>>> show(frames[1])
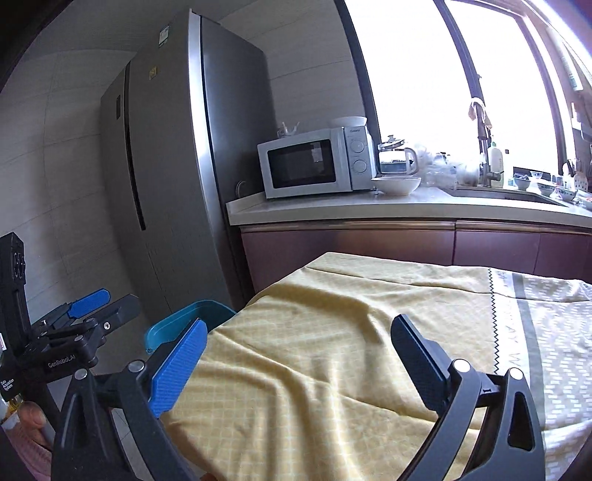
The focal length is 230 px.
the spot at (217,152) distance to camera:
739 mm.
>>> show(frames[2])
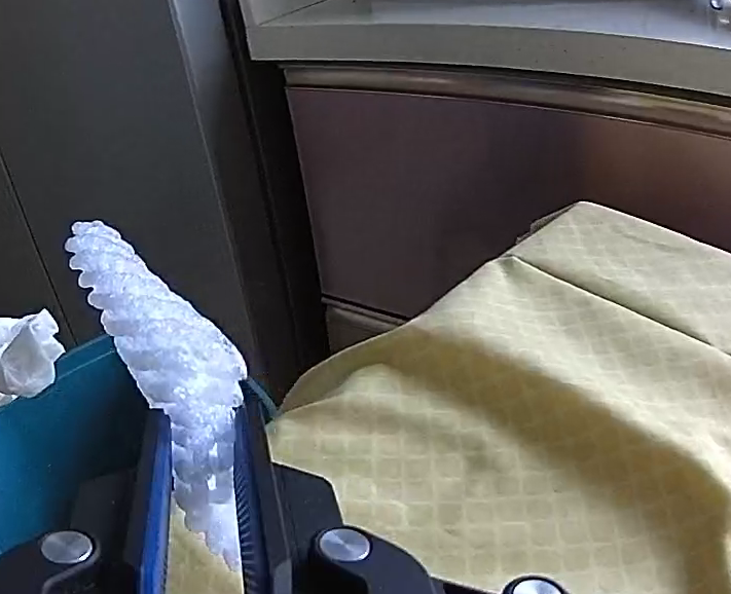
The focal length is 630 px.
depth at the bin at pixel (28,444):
417 mm.
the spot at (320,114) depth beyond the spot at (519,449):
438 mm.
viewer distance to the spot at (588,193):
581 mm.
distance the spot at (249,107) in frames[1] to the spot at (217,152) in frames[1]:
358 mm.
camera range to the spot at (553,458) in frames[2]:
253 mm.
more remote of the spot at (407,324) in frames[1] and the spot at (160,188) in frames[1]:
The spot at (160,188) in frames[1].
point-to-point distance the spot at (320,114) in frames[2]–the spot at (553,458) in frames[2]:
538 mm.
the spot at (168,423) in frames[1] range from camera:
161 mm.
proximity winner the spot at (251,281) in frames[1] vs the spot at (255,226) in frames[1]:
The spot at (255,226) in frames[1].
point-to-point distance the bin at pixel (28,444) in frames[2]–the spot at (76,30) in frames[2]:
535 mm.
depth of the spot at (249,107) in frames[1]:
891 mm.
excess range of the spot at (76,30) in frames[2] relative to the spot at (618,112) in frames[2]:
159 mm.
